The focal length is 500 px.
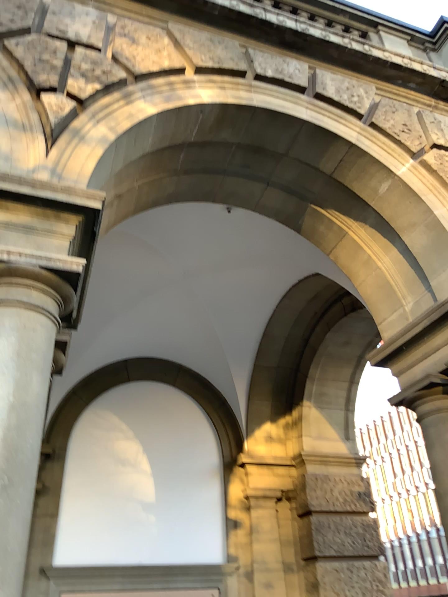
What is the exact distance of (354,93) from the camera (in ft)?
13.0

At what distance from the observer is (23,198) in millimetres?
2359

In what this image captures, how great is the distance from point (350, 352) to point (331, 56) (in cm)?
248

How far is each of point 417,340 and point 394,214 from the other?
3.22 ft

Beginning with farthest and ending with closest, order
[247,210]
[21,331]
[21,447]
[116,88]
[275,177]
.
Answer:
1. [247,210]
2. [275,177]
3. [116,88]
4. [21,331]
5. [21,447]

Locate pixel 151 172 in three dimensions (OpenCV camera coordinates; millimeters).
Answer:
(-542, -911, 3766)

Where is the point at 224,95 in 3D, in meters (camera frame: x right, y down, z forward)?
(0.01, -1.38, 3.48)

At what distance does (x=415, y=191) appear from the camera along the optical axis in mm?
3695

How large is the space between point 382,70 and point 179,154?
1957 mm

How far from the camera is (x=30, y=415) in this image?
1975 mm

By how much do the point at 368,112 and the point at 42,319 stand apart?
120 inches

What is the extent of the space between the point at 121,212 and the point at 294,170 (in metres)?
1.46

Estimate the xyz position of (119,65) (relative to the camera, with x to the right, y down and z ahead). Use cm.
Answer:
(-67, -146, 318)

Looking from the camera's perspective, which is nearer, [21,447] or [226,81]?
[21,447]

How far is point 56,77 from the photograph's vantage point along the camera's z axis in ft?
9.49

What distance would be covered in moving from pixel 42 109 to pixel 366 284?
113 inches

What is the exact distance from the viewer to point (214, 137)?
373 centimetres

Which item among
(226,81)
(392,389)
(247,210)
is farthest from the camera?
(247,210)

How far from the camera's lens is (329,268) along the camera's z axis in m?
4.72

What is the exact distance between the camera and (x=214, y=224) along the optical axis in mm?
4711

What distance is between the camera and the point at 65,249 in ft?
8.00

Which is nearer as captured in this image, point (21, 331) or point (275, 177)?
point (21, 331)
